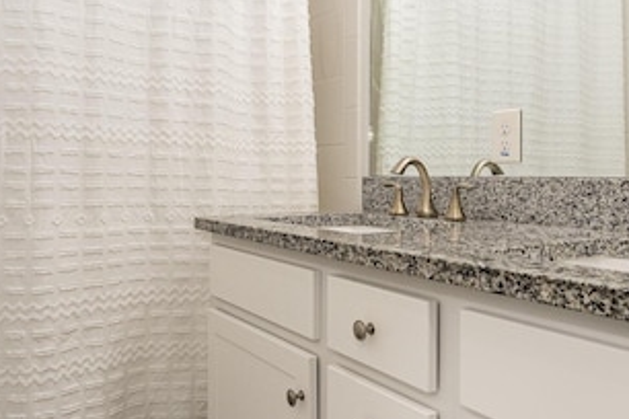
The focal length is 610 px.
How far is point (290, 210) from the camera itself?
167cm

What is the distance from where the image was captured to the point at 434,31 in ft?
4.98

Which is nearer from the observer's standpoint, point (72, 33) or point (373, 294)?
point (373, 294)

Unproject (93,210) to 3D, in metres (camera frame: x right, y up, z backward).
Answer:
(-0.49, 0.00, -1.38)

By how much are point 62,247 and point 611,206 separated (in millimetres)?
1111

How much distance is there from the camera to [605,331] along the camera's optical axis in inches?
22.2

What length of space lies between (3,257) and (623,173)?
124 cm

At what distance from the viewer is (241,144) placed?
1.57 meters

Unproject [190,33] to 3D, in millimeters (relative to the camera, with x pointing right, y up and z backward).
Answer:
(-303, 433, -1470)

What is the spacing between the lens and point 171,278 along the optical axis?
1501mm

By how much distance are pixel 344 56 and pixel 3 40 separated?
0.91 metres

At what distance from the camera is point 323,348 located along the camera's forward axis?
0.98 metres

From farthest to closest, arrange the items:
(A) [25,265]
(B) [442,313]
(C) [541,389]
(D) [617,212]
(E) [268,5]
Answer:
(E) [268,5] > (A) [25,265] > (D) [617,212] > (B) [442,313] > (C) [541,389]

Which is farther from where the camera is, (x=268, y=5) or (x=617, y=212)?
(x=268, y=5)

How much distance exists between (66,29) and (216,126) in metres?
0.40

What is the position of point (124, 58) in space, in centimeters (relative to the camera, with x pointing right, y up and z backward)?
(-44, 35, -139)

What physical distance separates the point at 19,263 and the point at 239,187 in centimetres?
53

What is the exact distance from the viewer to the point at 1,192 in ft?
4.19

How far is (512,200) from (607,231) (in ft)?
0.78

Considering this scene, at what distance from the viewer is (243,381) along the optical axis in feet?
4.00

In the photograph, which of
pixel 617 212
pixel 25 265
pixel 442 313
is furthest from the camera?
pixel 25 265

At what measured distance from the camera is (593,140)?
1164 millimetres

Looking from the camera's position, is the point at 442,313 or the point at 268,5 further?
the point at 268,5
